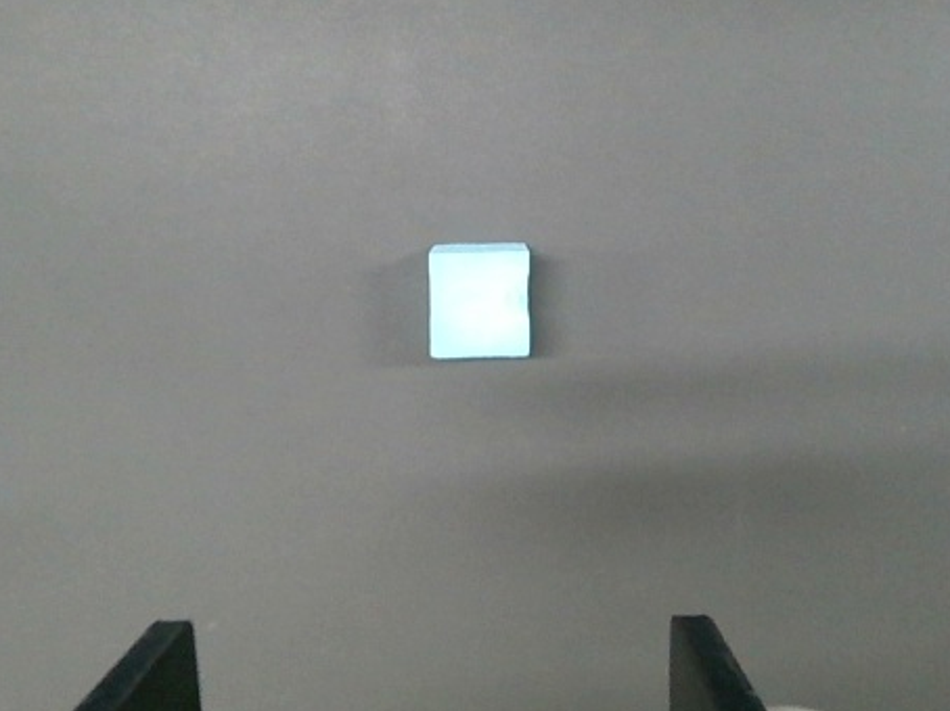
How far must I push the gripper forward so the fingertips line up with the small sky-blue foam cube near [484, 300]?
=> Approximately 31.7 cm.
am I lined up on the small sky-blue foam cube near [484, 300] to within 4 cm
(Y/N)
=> N
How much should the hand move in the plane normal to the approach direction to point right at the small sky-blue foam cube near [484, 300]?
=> Right 0.8 cm, up 7.2 cm.
